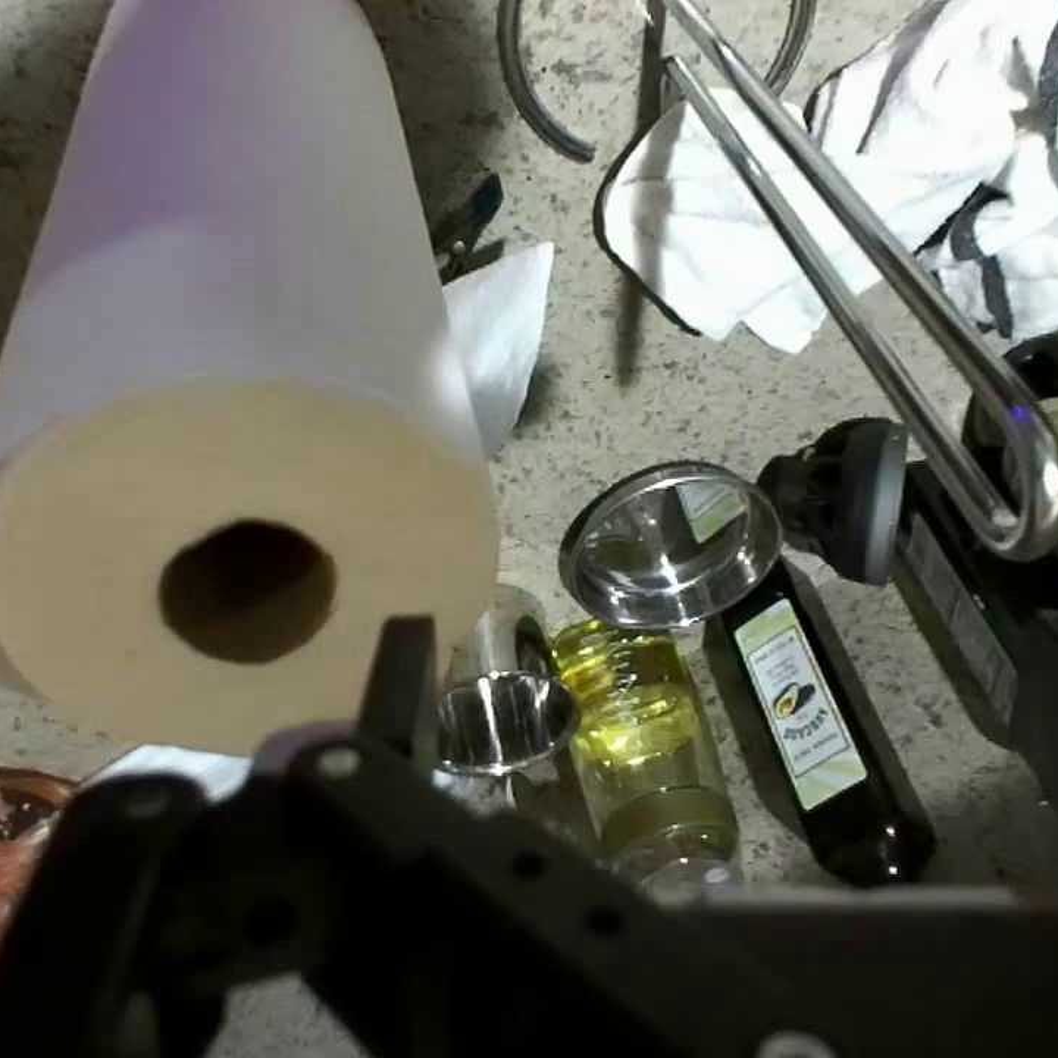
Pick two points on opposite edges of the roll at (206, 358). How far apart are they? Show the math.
Physical size ≈ 12.0 cm
Opposite edges: (19, 300), (479, 443)
Size in the image = √((479 − 19)² + (443 − 300)²) = 482 px
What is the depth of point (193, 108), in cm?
29.6
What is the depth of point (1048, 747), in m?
0.151
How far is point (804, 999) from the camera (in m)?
0.074
